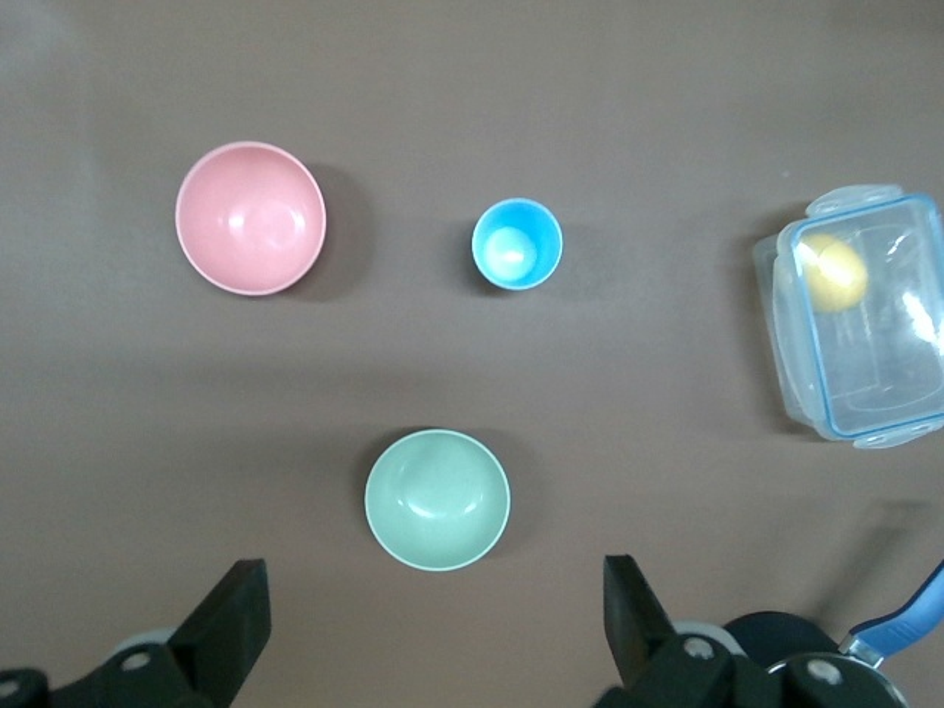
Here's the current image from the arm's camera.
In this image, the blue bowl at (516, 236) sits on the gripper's right.
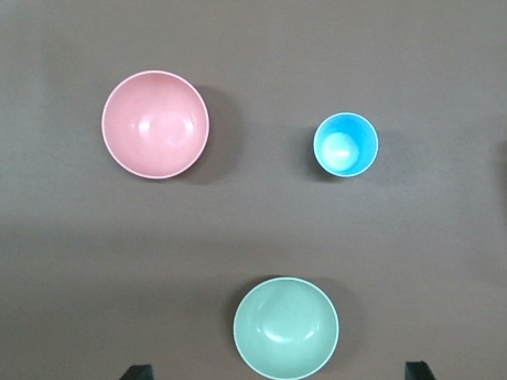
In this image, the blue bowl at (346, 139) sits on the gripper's right.
